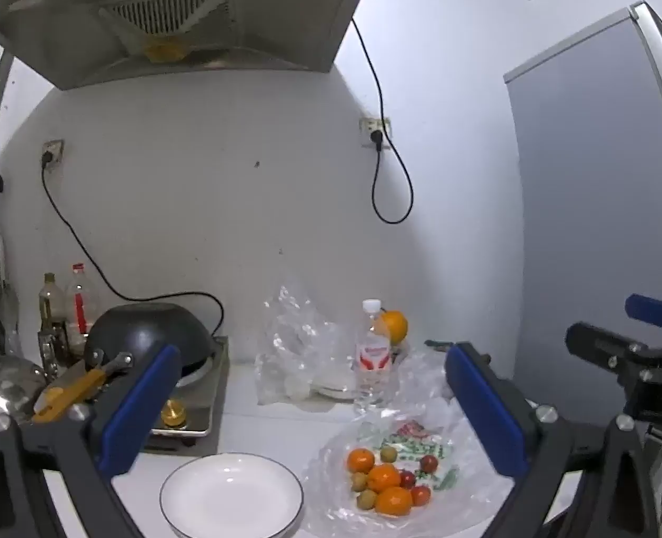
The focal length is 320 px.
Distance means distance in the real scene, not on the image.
### How far do you reckon the spot at pixel column 302, row 201 is from the spot at pixel column 240, row 254?
Roughly 21.7 cm.

### I want to know how far the spot at pixel column 428, row 300 is from the camera.
Close to 93.6 cm.

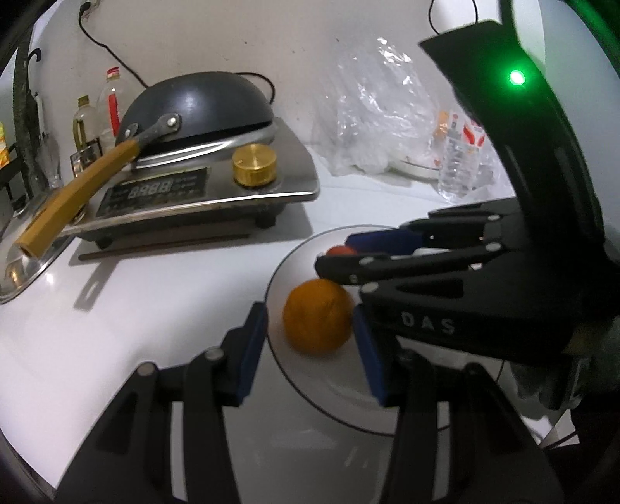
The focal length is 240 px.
### How far do you reckon the spot at pixel column 228, row 399 is from the spot at pixel column 413, row 285?
Roughly 7.3 cm.

### I want to know how far the spot at pixel column 262, row 435 is from the camera.
Close to 10.4 cm.

